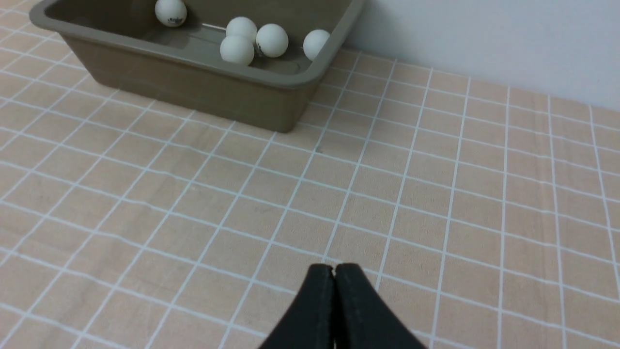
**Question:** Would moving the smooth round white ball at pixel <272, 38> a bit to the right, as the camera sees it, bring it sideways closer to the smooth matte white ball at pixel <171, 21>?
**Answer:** no

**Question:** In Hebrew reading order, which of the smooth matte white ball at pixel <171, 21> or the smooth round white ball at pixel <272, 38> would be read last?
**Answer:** the smooth matte white ball

